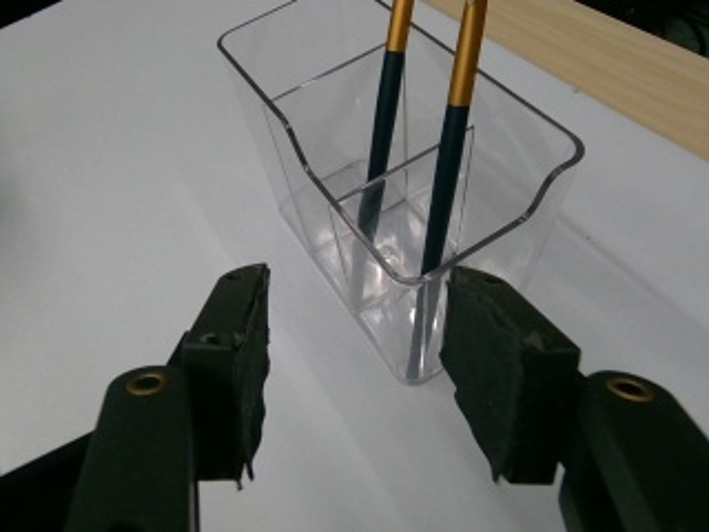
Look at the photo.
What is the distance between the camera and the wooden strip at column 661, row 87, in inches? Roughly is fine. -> 13 inches
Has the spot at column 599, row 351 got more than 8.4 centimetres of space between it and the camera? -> yes
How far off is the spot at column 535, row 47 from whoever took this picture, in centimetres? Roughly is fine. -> 36 centimetres
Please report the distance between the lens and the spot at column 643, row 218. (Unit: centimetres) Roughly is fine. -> 24 centimetres
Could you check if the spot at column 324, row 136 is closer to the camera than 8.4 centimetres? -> no
